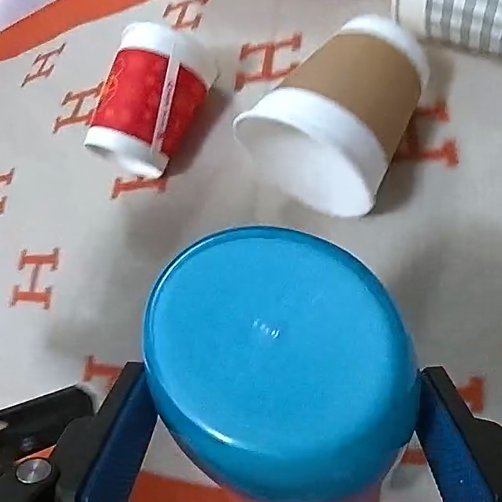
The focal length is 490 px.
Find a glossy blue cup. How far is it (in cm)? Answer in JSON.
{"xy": [273, 343], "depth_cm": 10.1}
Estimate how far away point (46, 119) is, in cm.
39.0
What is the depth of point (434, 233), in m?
0.23
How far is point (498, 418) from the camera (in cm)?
18.9
